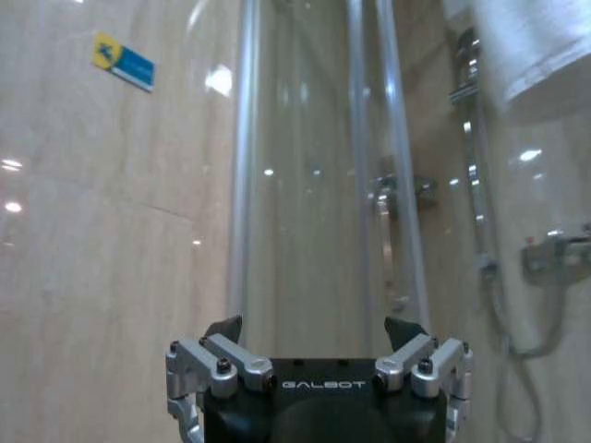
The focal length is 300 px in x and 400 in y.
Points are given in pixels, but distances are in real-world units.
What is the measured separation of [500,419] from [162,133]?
1.197 meters

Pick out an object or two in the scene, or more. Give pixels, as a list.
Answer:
- glass (369, 167)

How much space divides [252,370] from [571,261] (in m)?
1.194

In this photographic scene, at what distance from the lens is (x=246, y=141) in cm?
87.0

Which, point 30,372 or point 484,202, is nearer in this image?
point 30,372

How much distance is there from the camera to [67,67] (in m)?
0.613

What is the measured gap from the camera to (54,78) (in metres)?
0.594

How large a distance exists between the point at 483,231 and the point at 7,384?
1.330 m

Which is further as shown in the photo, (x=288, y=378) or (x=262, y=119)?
(x=262, y=119)

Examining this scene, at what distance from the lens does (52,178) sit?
0.566 meters

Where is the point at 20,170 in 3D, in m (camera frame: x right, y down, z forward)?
(-0.501, -0.074, 0.537)

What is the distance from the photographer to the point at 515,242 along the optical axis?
1.060 m

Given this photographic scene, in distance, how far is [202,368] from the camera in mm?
137

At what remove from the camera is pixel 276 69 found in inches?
38.77

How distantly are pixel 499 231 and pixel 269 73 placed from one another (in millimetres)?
907

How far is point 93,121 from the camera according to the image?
2.073 feet

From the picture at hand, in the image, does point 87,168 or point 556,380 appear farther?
point 556,380

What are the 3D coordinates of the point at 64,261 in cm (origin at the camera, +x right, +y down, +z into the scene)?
(-44.1, 5.1, 55.8)
